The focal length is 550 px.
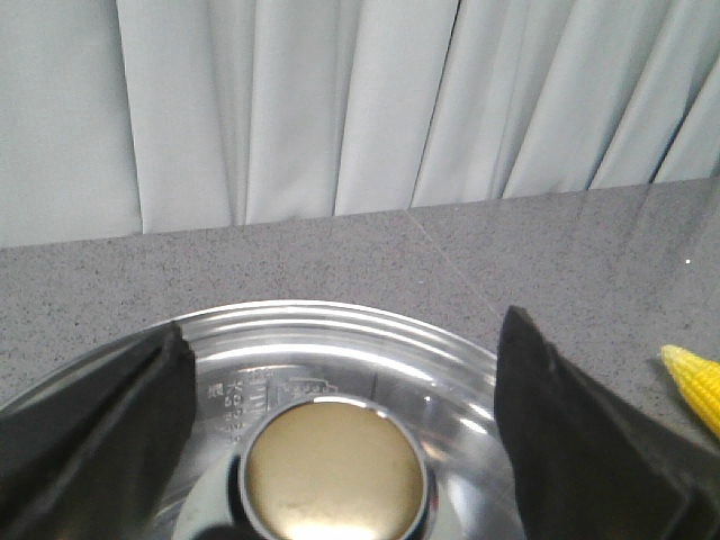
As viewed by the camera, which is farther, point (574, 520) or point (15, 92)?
point (15, 92)

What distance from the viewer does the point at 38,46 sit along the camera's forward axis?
1.269 feet

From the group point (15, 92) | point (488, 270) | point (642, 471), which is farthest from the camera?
point (488, 270)

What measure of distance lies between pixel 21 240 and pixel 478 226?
1.432 ft

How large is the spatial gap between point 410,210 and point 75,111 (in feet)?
1.108

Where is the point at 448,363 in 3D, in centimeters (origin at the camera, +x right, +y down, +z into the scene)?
(3.7, 5.1, 23.5)

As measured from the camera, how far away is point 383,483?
11.7 centimetres

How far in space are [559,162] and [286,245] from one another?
1.181ft

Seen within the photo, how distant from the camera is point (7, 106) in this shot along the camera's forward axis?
1.309 feet

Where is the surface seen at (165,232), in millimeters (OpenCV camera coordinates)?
(-181, -12, 513)

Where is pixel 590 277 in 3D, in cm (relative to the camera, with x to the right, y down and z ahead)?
(22.8, 3.2, 55.2)

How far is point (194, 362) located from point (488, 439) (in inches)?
6.16

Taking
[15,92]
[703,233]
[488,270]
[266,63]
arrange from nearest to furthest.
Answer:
[15,92]
[266,63]
[488,270]
[703,233]

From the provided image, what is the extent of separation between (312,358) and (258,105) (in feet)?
0.974

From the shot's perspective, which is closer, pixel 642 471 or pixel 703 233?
pixel 642 471

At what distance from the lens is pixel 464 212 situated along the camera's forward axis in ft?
2.062

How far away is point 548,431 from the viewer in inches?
3.57

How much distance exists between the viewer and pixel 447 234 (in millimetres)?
584

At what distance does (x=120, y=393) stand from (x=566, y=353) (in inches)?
16.86

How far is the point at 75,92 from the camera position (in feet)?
1.359

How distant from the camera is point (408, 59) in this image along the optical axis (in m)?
0.507

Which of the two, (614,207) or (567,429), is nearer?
(567,429)

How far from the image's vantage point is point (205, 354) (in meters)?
0.225
